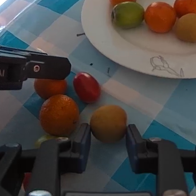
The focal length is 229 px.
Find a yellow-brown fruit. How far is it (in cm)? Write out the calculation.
Position in the image: (108, 122)
Edge pixels: (108, 104), (108, 143)
Size in pixels = 143 - 104 = 39 px
Physical size ~ 2.5 cm
Distance from the camera = focal length * physical size / size in pixels = 229 * 2.5 / 39 = 14.7 cm
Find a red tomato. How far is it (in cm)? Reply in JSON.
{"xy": [86, 87], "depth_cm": 19.2}
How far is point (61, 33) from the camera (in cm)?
26.2
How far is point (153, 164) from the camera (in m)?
0.093
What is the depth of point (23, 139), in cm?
19.5
